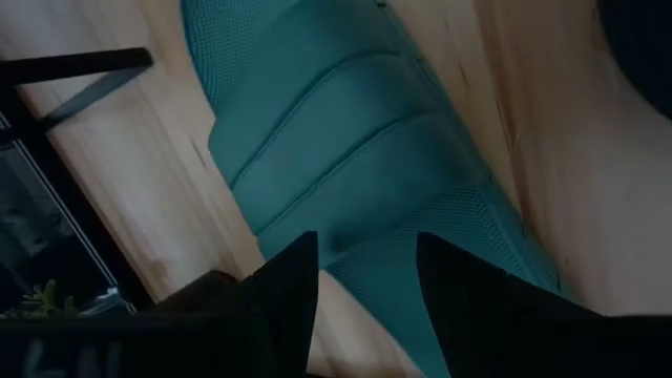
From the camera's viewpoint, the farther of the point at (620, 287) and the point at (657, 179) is the point at (620, 287).
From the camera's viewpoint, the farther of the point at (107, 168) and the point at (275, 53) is the point at (107, 168).
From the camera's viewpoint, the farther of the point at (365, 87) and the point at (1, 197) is the point at (1, 197).
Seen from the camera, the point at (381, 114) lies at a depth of 12.1 centimeters.
